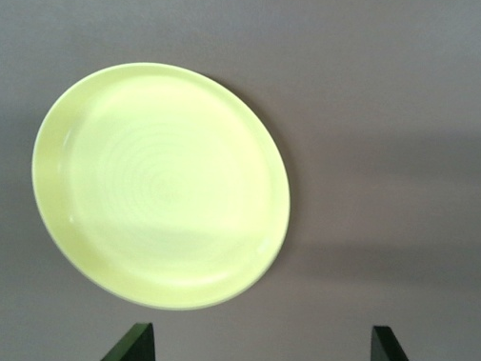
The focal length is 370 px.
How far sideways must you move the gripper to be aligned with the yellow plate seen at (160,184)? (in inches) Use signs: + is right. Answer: -3.4
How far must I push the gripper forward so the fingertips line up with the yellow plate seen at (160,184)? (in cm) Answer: 12.0
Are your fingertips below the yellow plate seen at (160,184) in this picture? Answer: yes
